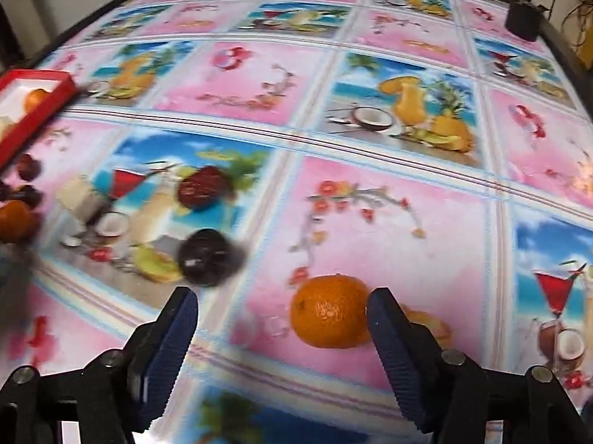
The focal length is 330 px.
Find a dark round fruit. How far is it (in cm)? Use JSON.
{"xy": [205, 256], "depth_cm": 15.3}
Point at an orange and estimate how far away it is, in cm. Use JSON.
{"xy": [329, 307], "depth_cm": 13.3}
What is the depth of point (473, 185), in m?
0.192
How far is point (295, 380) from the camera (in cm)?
13.5
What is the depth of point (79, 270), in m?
0.175
